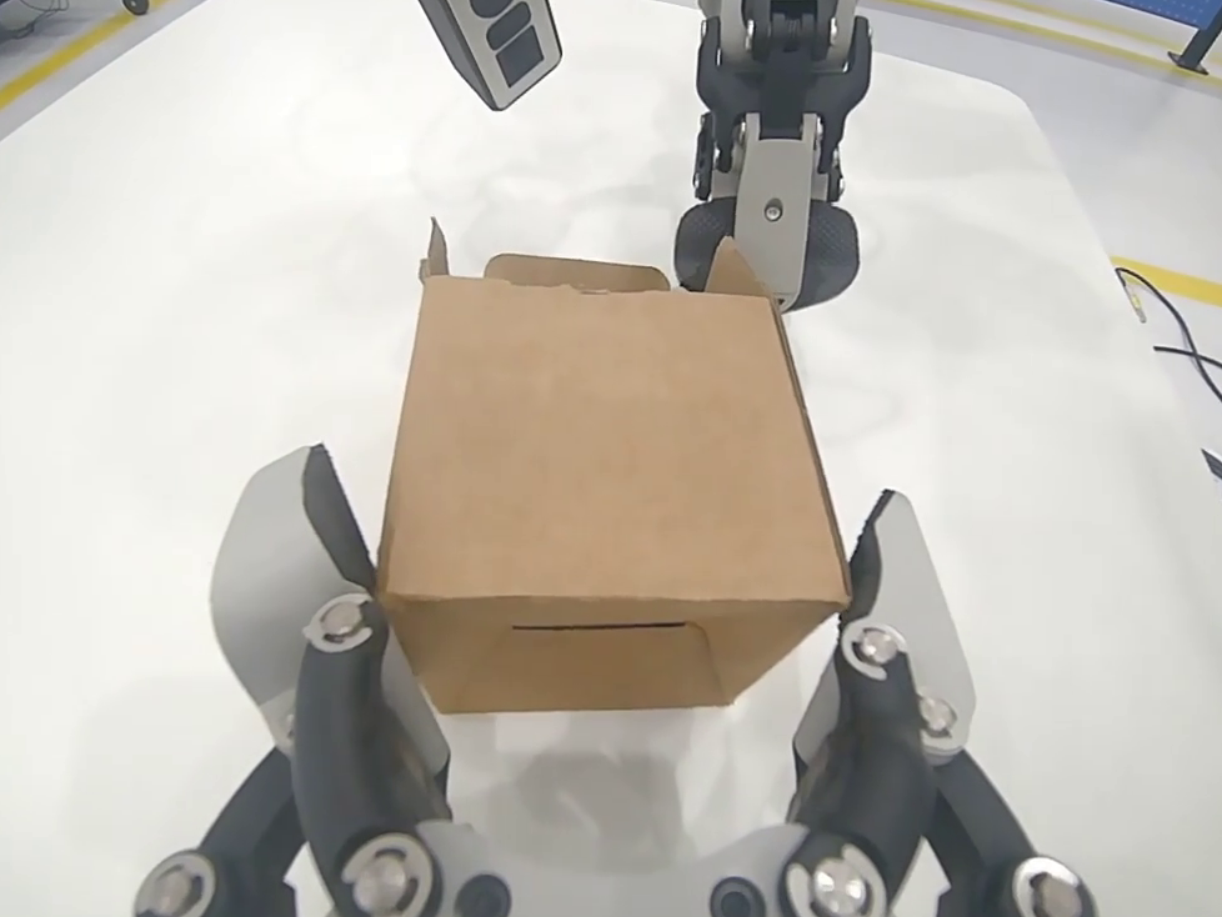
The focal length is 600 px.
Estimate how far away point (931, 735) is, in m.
0.079
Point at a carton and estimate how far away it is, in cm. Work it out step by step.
Pixel: (601, 441)
Opposite edges: (390, 480), (826, 486)
Apparent size = √((826 − 390)² + (486 − 480)²) = 436 px
Physical size ≈ 7.9 cm
Depth = focal length × physical size ÷ apparent size = 600 × 7.9 ÷ 436 = 10.9 cm
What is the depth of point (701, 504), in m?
0.106
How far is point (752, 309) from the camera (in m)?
0.141
